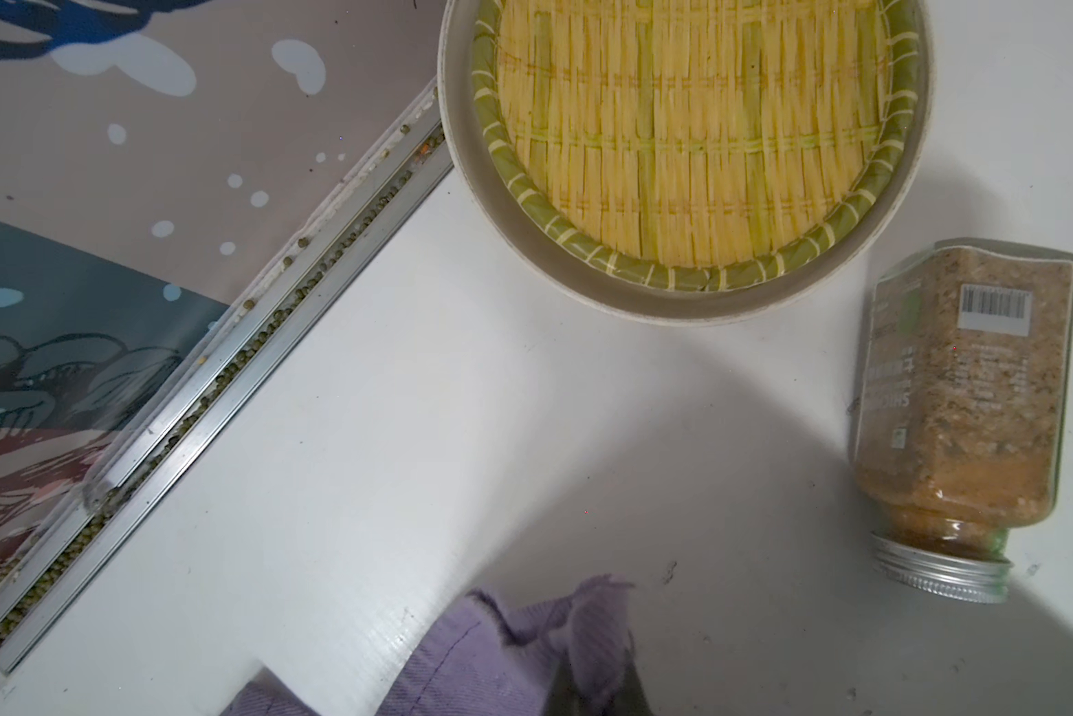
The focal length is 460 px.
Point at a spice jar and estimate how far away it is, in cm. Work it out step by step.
Pixel: (962, 428)
Edges: (940, 595), (974, 239)
Apparent span = √((974 - 940)² + (595 - 239)²) = 358 px
Actual span ≈ 11.4 cm
Distance = focal length × actual span / apparent span = 460 × 11.4 / 358 = 14.6 cm
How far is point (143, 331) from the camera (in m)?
0.227
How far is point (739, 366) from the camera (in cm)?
20.6
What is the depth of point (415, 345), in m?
0.208
